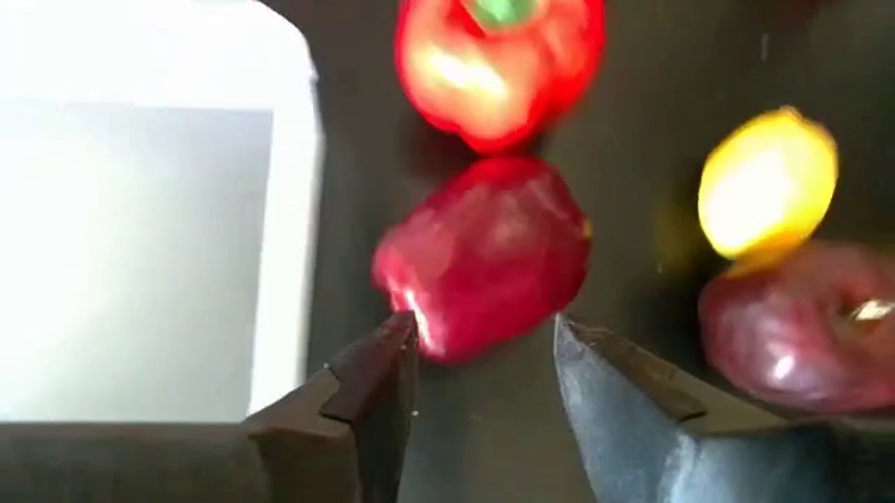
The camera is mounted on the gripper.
To grab the yellow lemon at (772,169), do I steer left or right?
right

How far left or right should I steer the arm to line up with the fruit at (797,316), in cm?
11.3 to the right

how far to the red pepper at (480,264) from the fingertips
Measure in cm. Leave out the unit.
5.8

in gripper frame, up/down to the yellow lemon at (772,169), in cm?
2.5 up

What distance along the pointing axis separates the jaws from the yellow lemon at (772,169), in cm? Leave out the unit.
9.6

Is the gripper going to be short of the fruit at (797,316) even after moving 2 centimetres in the direction it points?
yes

